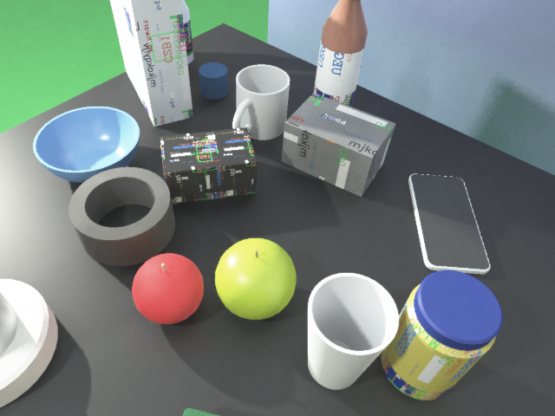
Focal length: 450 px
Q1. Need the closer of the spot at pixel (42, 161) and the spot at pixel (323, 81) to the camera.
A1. the spot at pixel (42, 161)

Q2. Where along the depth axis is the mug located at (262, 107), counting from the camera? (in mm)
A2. 605 millimeters

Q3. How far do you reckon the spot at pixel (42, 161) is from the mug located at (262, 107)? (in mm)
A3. 283 millimeters

